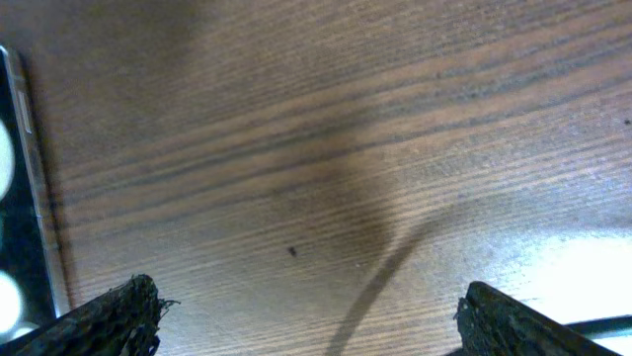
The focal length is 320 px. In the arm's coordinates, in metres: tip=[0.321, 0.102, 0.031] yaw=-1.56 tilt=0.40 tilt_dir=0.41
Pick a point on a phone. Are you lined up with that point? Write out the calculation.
Phone: at (34, 295)
Going straight down, the gripper lands at: (329, 253)
Error right in the picture: about -0.150 m
Error up in the picture: about -0.029 m
Picture right, in the arm's axes = (cos(yaw), sin(yaw)) = (cos(-1.56), sin(-1.56)) = (0.011, -1.000)
Picture up, in the arm's axes = (-sin(yaw), cos(yaw)) = (1.000, 0.011)
Move = error right * picture right + error up * picture up = -0.150 * (0.011, -1.000) + (-0.029) * (1.000, 0.011) = (-0.031, 0.150) m
Goal = tip + move = (0.321, 0.102) + (-0.031, 0.150) = (0.290, 0.252) m
Length of the move = sqrt((-0.031)^2 + 0.150^2) = 0.153 m
Lined up (within 0.02 m)? 0.153 >= 0.02, so no
